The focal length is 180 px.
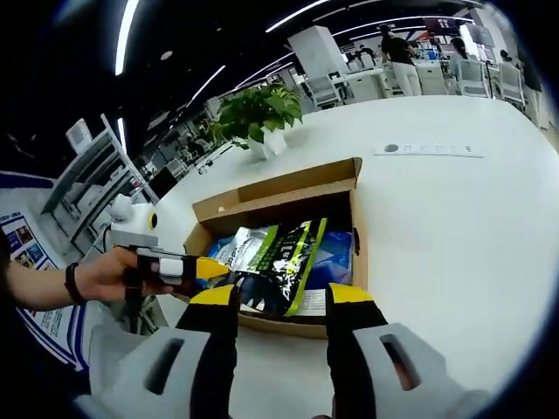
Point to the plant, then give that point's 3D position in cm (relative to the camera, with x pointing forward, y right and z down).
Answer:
(257, 109), at (55.4, -7.7, -32.5)

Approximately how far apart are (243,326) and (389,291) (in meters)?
0.201

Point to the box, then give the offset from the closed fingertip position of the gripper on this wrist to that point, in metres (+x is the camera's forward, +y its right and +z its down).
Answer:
(358,236), offset (0.039, 0.065, -0.026)

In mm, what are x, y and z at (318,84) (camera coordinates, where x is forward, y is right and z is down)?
(2640, 660, -2123)

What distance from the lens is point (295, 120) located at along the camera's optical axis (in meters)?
1.065

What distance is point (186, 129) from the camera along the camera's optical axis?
5.414m

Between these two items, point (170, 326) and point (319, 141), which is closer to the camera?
point (170, 326)

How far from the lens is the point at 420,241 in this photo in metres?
0.193

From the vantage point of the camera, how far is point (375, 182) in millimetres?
324

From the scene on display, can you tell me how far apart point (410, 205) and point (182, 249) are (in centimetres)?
57.7

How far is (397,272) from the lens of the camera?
0.183 meters

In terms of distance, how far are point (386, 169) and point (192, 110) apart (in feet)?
22.187

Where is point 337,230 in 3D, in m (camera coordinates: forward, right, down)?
(0.209, 0.068, 0.029)

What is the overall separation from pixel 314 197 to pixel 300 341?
18.2cm

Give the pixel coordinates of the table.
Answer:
[454, 227]

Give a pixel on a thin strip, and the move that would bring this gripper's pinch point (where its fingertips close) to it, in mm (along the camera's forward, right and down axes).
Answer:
(428, 150), offset (177, 326, -183)

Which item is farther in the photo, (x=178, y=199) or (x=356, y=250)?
(x=178, y=199)

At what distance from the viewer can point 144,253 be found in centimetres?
18.7

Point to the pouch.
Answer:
[284,262]

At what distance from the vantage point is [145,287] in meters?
0.191

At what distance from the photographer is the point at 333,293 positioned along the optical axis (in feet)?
0.306

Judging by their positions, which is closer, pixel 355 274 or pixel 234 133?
pixel 355 274
